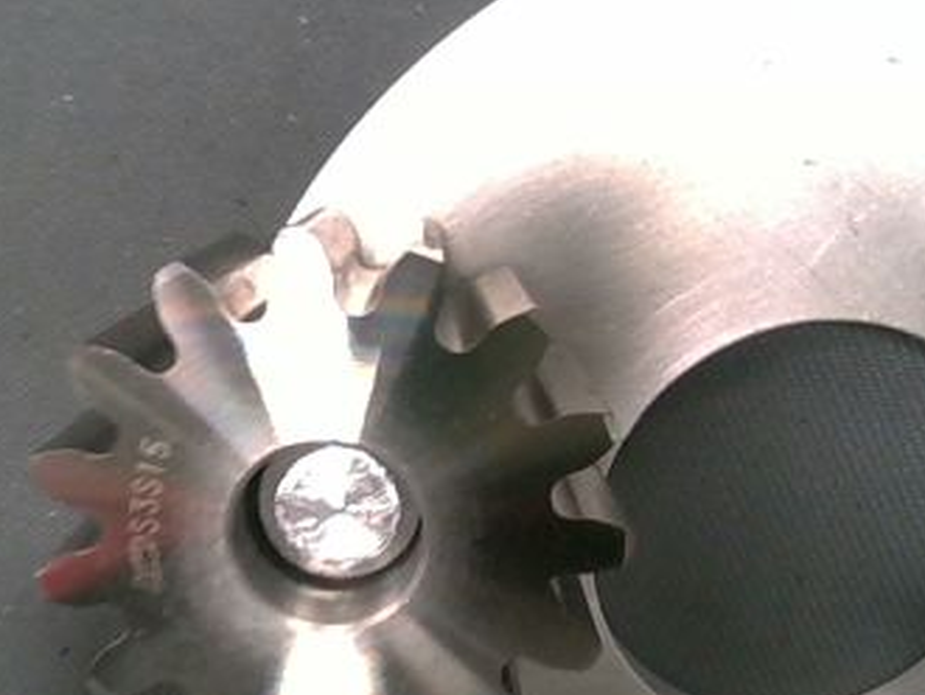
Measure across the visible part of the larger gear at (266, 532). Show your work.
Physical size ≈ 4.8 cm
Edge pixels: (64, 600), (604, 420)
Size in pixels = √((604 - 64)² + (600 - 420)²) = 569 px
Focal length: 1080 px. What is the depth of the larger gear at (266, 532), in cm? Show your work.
Depth = focal length × physical size / size in pixels = 1080 × 4.8 / 569 = 9.1 cm
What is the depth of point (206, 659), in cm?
9.3
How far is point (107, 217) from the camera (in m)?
0.122
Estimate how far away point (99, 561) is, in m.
0.091
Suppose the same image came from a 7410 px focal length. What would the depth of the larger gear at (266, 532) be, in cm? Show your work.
Depth = focal length × physical size / size in pixels = 7410 × 4.8 / 569 = 62.5 cm
